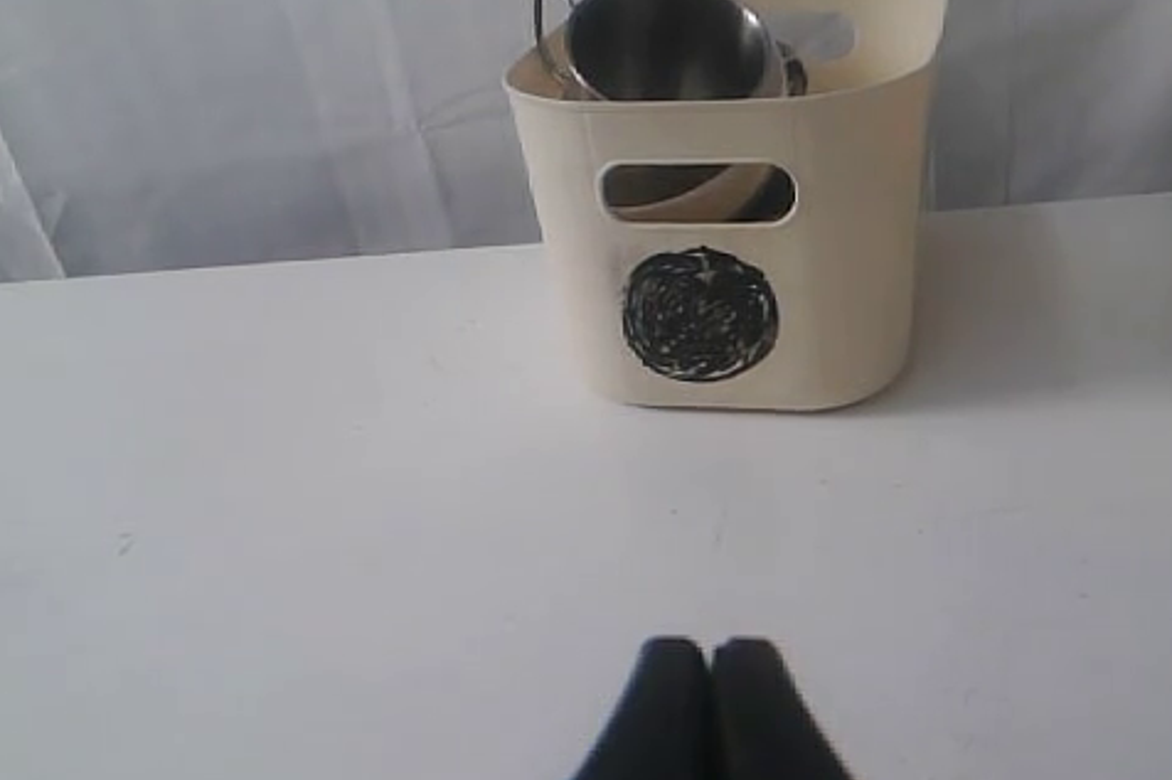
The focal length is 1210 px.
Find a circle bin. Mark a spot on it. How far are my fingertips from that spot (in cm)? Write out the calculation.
Where the fingertips would meet: at (709, 726), depth ≈ 12.0 cm
Circle bin: at (786, 311), depth ≈ 49.2 cm
Forward = object depth − fingertip depth = 49.2 − 12.0 = 37.2 cm
Right of the fingertips ≈ 3.7 cm
Down from the fingertips ≈ -6.9 cm
Straight-line distance = √(forward² + right² + down²) = √(37.2² + 3.7² + (-6.9)²) = 38.0 cm
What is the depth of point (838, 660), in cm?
39.0
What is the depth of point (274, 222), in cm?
80.1
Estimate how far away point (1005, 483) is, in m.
0.47
